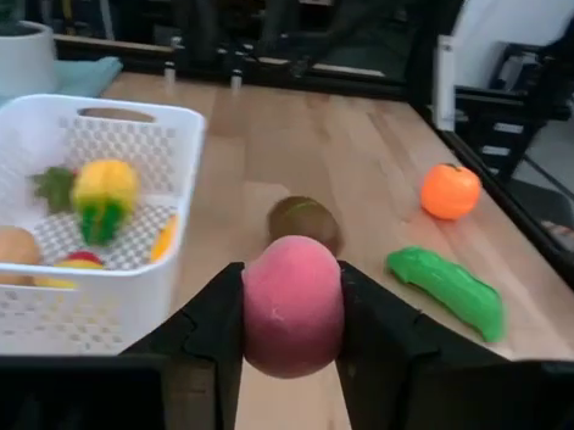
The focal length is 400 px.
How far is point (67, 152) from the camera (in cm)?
33.5
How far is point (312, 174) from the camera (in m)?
0.433
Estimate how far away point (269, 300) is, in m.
0.088
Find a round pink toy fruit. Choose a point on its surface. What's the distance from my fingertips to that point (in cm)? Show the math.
Where the fingertips would meet: pixel (288, 283), depth: about 11.0 cm
Round pink toy fruit: pixel (293, 305), depth: about 8.7 cm
Ahead = object depth - fingertip depth = 8.7 - 11.0 = -2.3 cm
Right of the fingertips: about -0.1 cm
Down from the fingertips: about 0.1 cm
Distance = sqrt(ahead^2 + right^2 + down^2) = sqrt((-2.3)^2 + (-0.1)^2 + 0.1^2) = 2.3 cm
